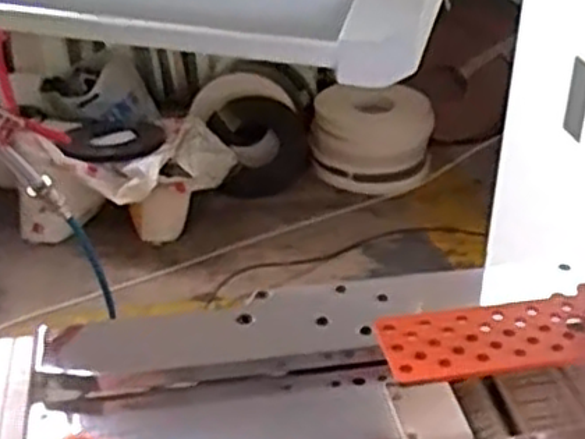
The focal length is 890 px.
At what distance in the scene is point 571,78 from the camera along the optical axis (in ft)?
3.847

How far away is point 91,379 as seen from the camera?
73.7 cm

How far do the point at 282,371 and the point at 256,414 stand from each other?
0.042 metres

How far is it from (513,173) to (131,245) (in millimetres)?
1541

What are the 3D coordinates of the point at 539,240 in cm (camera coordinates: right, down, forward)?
(35.4, 3.0, 125.2)

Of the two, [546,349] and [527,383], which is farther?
[527,383]

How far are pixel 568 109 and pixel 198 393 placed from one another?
0.681 m

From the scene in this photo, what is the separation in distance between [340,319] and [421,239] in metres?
1.925

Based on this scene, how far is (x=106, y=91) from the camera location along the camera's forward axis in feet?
9.319

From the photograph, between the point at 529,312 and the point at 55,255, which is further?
the point at 55,255

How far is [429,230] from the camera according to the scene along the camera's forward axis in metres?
2.731

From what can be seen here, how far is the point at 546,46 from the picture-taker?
1.246 metres

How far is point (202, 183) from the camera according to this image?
8.756 feet

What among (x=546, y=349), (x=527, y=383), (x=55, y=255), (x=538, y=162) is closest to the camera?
(x=546, y=349)

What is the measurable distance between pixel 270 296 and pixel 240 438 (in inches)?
5.37

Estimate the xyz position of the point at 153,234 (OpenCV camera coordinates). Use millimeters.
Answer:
(-409, 47, 2658)

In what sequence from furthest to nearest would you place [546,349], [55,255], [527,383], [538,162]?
[55,255] > [538,162] > [527,383] > [546,349]

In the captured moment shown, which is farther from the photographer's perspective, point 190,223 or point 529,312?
point 190,223

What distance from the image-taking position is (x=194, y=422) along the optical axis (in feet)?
2.416

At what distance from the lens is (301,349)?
768 millimetres

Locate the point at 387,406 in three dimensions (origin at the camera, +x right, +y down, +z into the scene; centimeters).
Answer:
(8.0, 15.7, 73.6)

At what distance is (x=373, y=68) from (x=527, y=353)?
25.4cm

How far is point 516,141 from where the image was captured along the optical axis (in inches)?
52.96
